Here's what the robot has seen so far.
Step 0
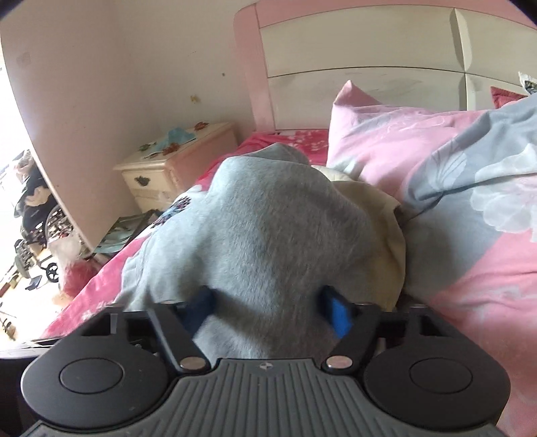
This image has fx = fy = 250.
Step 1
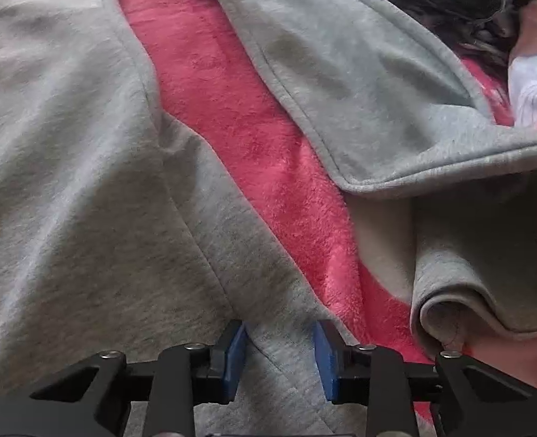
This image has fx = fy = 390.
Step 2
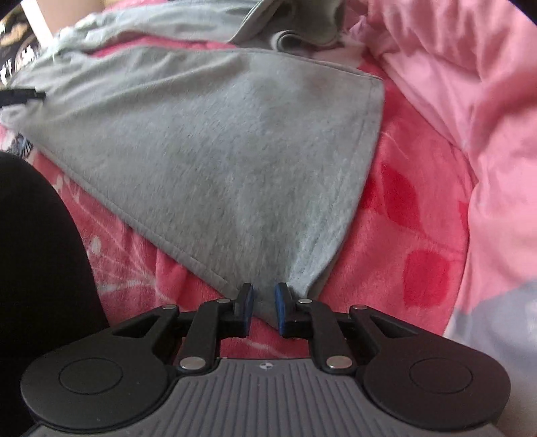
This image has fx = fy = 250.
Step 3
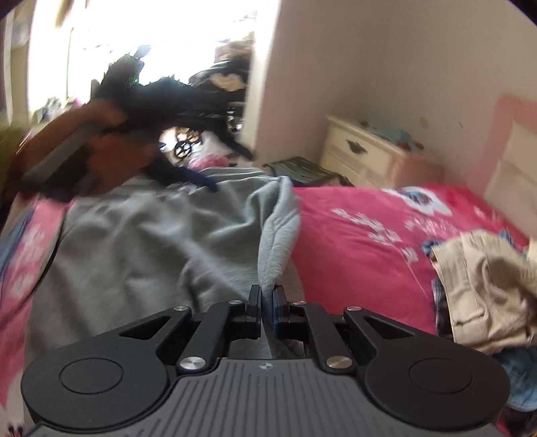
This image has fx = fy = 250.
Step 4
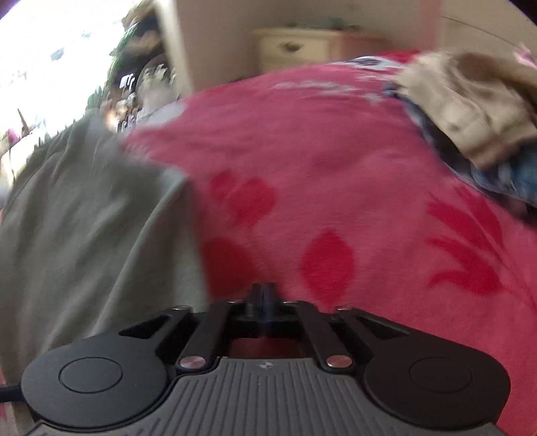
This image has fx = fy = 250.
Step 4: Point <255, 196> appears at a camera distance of 20.4 cm.
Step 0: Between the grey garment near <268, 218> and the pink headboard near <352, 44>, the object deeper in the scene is the pink headboard.
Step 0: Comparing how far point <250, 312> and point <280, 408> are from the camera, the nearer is point <280, 408>.
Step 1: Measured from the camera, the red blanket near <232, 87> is 24.2 cm away.
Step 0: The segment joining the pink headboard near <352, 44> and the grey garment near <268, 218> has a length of 68.6 cm.
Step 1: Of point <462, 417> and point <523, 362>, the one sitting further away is point <523, 362>.
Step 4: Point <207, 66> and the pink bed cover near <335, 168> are 122.4 cm apart.
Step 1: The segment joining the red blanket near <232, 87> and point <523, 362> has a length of 25.0 cm.
